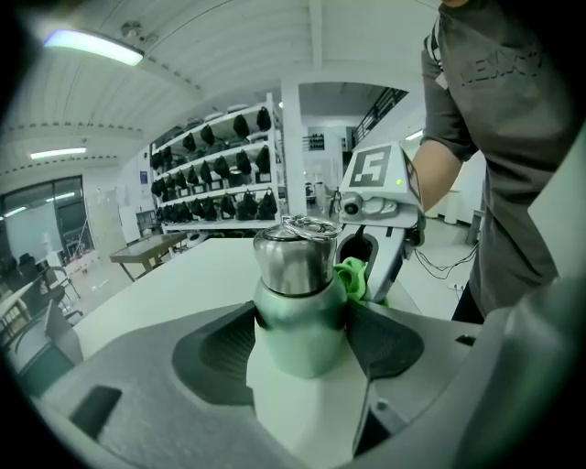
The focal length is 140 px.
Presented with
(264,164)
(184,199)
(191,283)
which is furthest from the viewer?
(184,199)

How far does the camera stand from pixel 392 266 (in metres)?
0.118

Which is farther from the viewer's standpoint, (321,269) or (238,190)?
(238,190)

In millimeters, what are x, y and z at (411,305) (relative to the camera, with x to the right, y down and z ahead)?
(174, 109, 163)

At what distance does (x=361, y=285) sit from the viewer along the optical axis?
0.121 m

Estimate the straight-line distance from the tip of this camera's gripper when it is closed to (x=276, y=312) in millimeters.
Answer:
45

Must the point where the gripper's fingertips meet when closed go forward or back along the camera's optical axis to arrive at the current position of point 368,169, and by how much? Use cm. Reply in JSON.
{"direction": "forward", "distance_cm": 3.1}

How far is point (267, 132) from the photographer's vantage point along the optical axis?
46.98 inches

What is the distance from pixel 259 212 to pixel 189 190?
114.9 centimetres

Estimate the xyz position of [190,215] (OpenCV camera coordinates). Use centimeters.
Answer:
(-145.4, -25.9, 158.7)

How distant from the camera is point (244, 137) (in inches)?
50.06

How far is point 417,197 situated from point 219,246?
517mm

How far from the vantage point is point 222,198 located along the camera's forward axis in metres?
1.422

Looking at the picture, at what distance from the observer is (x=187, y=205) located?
59.79 inches

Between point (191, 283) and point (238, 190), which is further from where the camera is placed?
point (238, 190)

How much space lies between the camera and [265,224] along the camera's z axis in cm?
152.1

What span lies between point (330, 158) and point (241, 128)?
21.810 feet

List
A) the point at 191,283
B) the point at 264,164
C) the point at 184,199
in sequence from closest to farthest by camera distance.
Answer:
the point at 191,283 → the point at 264,164 → the point at 184,199

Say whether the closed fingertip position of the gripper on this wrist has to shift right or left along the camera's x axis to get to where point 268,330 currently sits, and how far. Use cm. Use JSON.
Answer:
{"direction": "left", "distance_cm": 2.7}

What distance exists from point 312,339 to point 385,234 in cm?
12.6

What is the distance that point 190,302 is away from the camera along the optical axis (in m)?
0.184

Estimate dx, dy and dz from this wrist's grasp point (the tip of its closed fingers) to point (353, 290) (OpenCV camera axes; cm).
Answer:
(4.5, 0.1, 1.2)

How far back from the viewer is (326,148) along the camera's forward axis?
6665mm

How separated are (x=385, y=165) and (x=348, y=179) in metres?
0.052

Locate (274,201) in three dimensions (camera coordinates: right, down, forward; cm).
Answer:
(-24.3, -34.2, 136.4)

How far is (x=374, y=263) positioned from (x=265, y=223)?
147.4 centimetres

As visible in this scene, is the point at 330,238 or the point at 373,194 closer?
the point at 330,238
